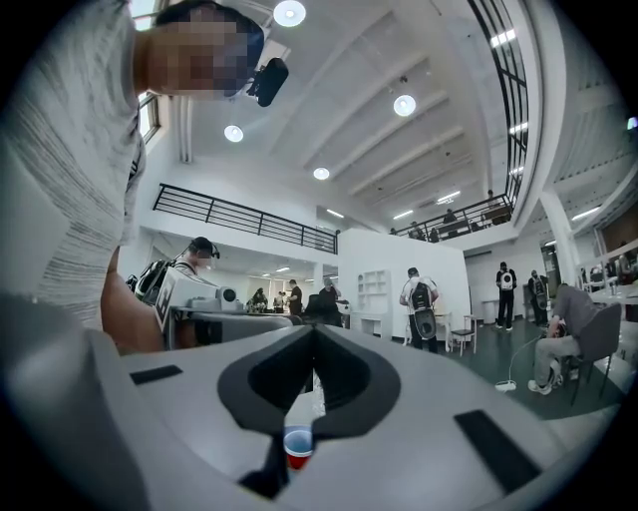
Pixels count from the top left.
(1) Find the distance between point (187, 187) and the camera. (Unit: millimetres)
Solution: The camera is 3417 mm from point (187, 187).
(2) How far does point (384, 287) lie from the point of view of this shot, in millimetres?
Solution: Roughly 3891 mm from the viewpoint.
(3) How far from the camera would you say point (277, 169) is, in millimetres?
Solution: 5383 mm.
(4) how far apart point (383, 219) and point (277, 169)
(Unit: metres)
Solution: Estimated: 6.516 m.
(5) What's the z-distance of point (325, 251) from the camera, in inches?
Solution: Close to 226.9 in.
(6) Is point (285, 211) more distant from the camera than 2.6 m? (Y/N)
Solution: Y
